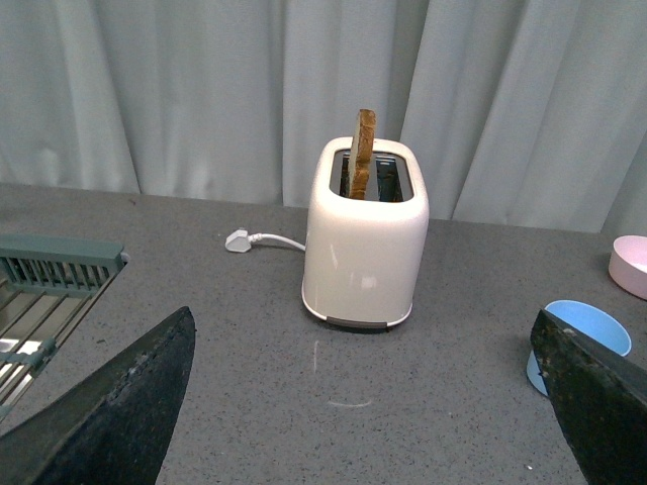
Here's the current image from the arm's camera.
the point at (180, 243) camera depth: 624 mm
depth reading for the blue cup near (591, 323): 417 mm
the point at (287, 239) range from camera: 608 mm
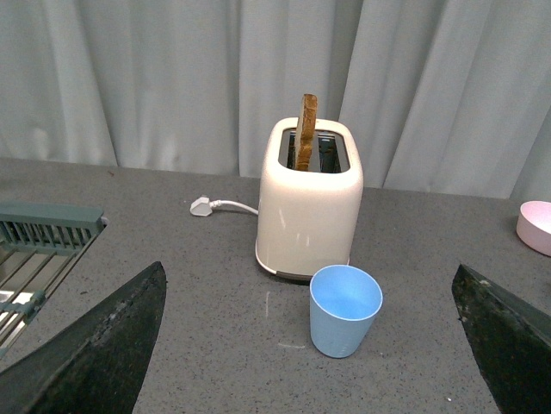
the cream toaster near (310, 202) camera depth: 408 mm
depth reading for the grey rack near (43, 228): 595 mm
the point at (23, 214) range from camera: 578 mm
